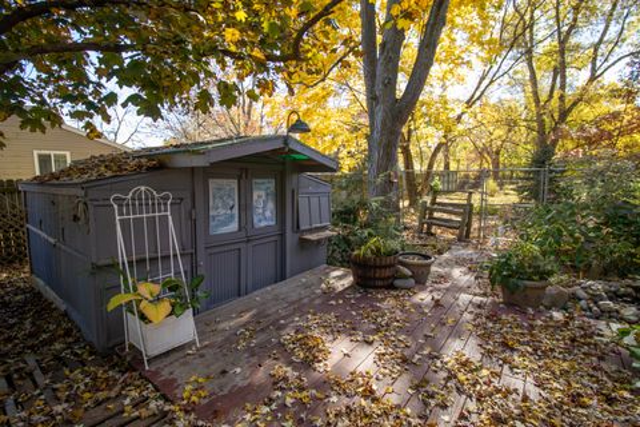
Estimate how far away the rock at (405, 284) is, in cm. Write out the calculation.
Edge pixels: (392, 284), (415, 282)
Physical span: about 31.5 cm
Span in pixels = sqrt((415 - 392)^2 + (284 - 282)^2) = 23 px
Focal length: about 300 px
Distance from the camera = focal length * physical span / span in pixels = 300 * 31.5 / 23 = 410.9 cm
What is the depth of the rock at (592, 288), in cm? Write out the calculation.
Edge pixels: (581, 285), (604, 293)
Physical span: about 30.0 cm
Span in pixels = sqrt((604 - 581)^2 + (293 - 285)^2) = 24 px
Distance from the camera = focal length * physical span / span in pixels = 300 * 30.0 / 24 = 375.0 cm
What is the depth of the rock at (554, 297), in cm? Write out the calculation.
Edge pixels: (543, 297), (569, 297)
Physical span: about 30.9 cm
Span in pixels = 569 - 543 = 26 px
Distance from the camera = focal length * physical span / span in pixels = 300 * 30.9 / 26 = 356.5 cm
